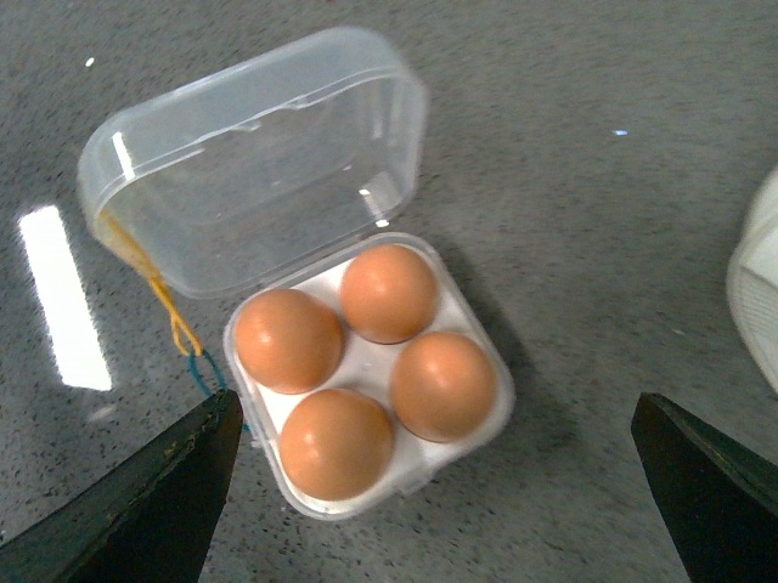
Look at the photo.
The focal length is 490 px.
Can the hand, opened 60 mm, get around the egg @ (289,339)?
Yes.
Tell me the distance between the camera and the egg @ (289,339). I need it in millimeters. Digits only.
180
